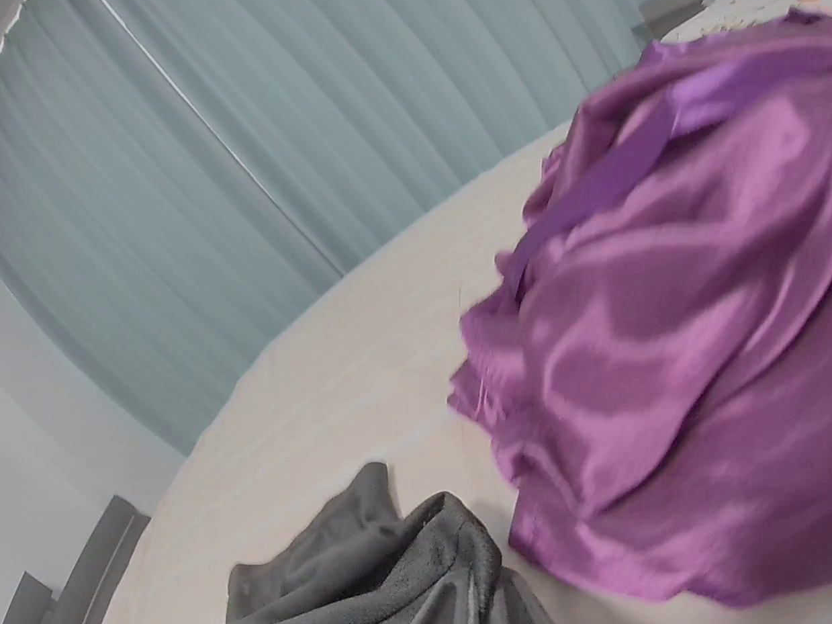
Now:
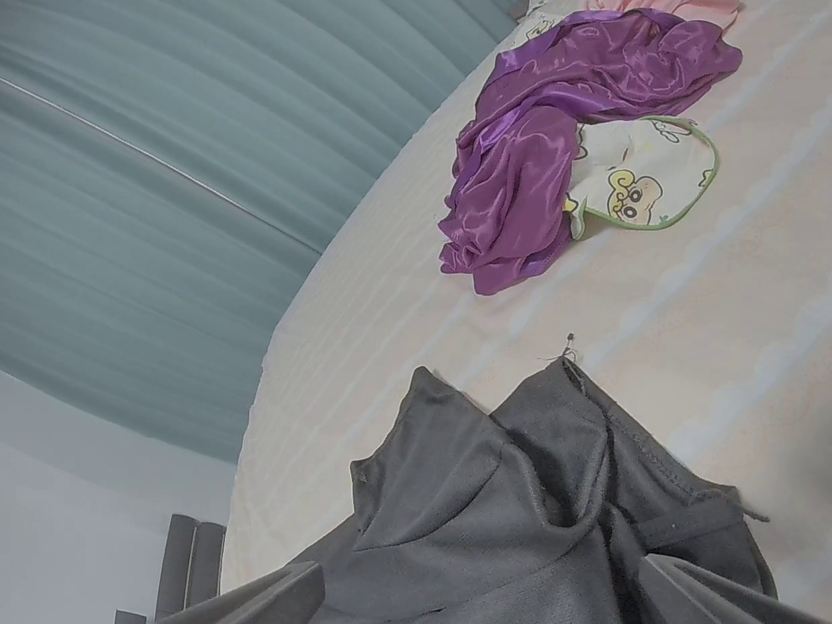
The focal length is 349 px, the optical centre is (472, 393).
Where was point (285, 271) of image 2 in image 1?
[300, 284]
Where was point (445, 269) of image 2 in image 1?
[458, 402]
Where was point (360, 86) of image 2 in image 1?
[436, 109]
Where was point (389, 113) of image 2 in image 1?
[459, 147]
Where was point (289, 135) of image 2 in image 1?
[346, 139]
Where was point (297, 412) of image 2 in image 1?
[214, 489]
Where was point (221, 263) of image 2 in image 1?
[238, 254]
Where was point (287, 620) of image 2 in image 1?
on the gripper
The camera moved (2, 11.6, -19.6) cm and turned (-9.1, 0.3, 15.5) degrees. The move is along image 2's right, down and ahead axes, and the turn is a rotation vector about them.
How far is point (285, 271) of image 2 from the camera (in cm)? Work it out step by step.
Match in image 1: (300, 284)
Lens distortion: too large to triangulate
Estimated depth ~ 148.3 cm
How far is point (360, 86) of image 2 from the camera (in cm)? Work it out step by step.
Match in image 1: (436, 109)
Lens distortion: too large to triangulate
Estimated depth ~ 105.9 cm
